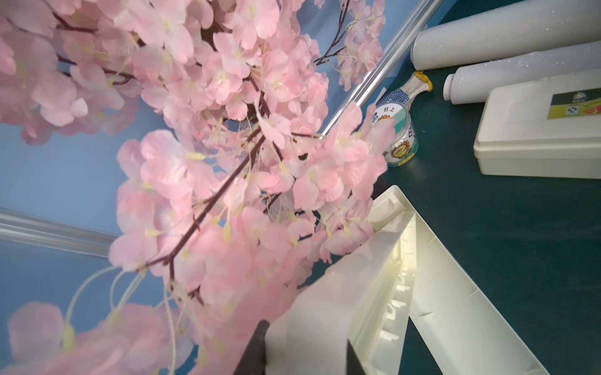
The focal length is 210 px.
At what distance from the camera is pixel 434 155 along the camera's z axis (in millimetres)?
382

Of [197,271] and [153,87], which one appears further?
[153,87]

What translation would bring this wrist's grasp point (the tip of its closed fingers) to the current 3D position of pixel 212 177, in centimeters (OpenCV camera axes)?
(-4.8, -6.4, 2.3)

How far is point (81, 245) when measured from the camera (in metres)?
0.409

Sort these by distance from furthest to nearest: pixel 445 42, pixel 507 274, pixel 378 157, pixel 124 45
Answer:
pixel 445 42
pixel 507 274
pixel 124 45
pixel 378 157

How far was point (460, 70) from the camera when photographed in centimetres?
34.9

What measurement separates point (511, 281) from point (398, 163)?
0.764ft

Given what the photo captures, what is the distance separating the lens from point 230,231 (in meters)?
0.123

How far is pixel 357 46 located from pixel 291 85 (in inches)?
7.47

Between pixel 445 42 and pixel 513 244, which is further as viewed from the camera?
pixel 445 42

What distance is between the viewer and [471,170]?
0.337 metres

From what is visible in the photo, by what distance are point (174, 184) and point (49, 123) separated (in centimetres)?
10.5

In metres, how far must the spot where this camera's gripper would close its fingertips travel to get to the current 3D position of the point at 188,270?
0.065

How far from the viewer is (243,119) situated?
212 mm

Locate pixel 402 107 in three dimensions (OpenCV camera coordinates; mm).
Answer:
(181, -153, 358)

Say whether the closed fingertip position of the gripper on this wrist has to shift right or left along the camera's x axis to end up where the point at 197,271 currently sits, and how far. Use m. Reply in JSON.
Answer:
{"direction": "left", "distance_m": 0.055}

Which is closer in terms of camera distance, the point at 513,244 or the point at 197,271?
the point at 197,271

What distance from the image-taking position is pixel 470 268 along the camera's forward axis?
0.299 meters

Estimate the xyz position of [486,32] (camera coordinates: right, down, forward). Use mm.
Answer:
(301, -255, 335)

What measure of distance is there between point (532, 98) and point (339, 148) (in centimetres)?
28.6

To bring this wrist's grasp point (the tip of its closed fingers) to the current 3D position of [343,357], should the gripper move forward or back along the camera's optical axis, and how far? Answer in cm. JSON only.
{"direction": "back", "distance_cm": 3.5}

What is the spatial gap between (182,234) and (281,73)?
0.465ft

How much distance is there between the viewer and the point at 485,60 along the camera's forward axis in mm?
350

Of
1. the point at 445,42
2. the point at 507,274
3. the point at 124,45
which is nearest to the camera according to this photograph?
the point at 124,45

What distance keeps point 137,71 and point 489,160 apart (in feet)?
1.345

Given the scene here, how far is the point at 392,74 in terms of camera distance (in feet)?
1.583

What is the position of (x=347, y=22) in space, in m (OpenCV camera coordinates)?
(0.072, -0.241, 0.299)
